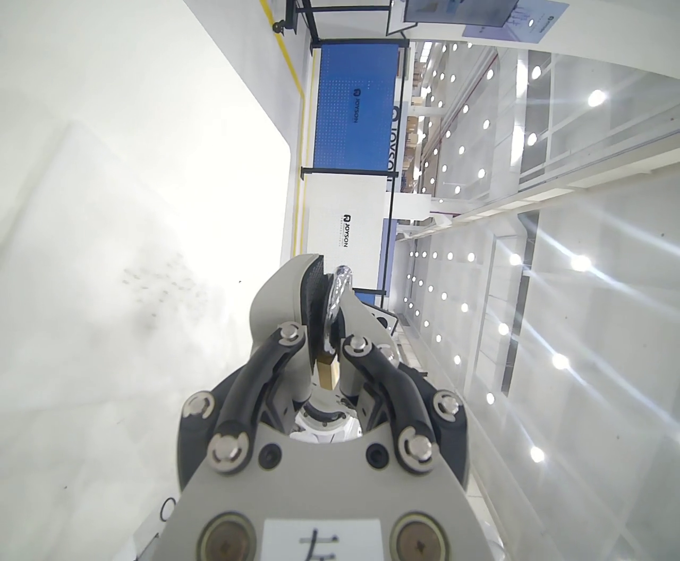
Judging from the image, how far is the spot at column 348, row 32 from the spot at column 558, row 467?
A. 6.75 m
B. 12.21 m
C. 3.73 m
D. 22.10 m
A.
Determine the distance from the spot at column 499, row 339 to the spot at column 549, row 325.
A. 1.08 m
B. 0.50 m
A.
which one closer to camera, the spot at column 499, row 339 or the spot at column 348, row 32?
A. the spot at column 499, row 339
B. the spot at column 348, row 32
B.
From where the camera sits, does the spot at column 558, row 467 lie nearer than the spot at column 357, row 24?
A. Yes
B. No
B.
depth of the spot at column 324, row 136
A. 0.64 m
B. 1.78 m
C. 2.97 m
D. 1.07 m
C.
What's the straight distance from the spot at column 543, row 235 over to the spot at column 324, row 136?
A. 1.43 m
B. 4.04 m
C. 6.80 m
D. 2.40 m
B.
